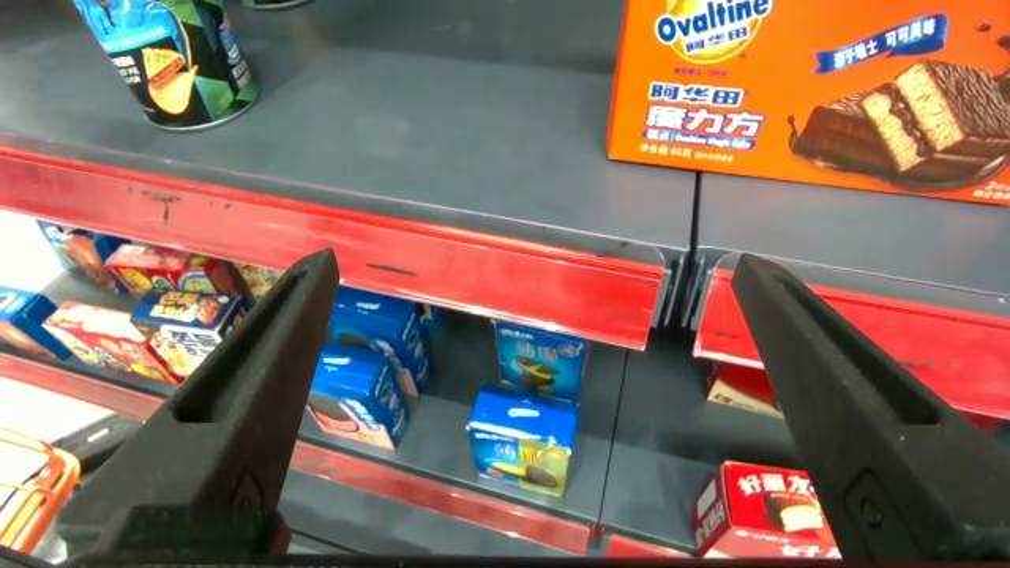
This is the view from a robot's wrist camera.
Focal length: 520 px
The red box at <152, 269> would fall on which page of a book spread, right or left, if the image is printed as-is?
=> left
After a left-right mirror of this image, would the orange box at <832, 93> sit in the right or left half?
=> left
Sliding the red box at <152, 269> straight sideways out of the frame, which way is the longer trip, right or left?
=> right
